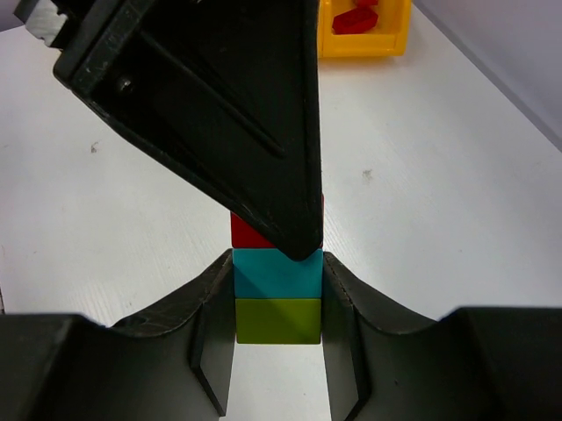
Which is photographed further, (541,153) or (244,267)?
(541,153)

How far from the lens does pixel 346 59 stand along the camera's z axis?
1.715 feet

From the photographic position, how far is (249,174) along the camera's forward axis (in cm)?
10.5

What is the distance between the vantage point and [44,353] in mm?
34

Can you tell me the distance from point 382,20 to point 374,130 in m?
0.200

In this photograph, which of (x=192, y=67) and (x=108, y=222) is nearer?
(x=192, y=67)

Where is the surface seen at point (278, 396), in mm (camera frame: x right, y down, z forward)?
(1, 183, 334)

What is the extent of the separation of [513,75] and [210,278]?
0.590 meters

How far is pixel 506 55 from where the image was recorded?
0.508m

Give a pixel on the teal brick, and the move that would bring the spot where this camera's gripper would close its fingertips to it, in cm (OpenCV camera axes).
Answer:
(277,274), offset (0.0, 0.3, -2.5)

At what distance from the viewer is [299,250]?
11.7cm

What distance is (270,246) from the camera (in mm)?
122

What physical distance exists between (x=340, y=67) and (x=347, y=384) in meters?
0.509

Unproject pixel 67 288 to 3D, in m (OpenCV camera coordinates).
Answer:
(-0.230, 0.086, 0.374)

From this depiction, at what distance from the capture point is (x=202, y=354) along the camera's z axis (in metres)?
0.081

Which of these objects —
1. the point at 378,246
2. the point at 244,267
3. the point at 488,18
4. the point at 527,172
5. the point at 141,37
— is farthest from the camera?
the point at 488,18

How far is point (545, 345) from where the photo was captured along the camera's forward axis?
1.23 inches

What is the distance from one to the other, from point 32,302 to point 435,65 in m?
0.615
